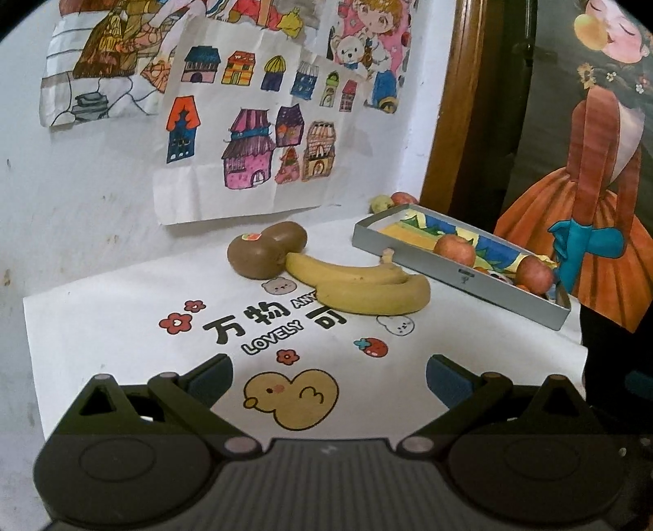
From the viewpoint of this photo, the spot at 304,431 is 7.2 inches away.
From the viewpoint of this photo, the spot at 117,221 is 10.9 inches away.
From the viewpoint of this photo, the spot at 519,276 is 16.4 inches away.
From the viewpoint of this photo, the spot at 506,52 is 22.3 inches away.
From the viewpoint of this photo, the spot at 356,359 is 10.0 inches away.
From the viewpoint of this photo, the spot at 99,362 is 7.2 inches away.
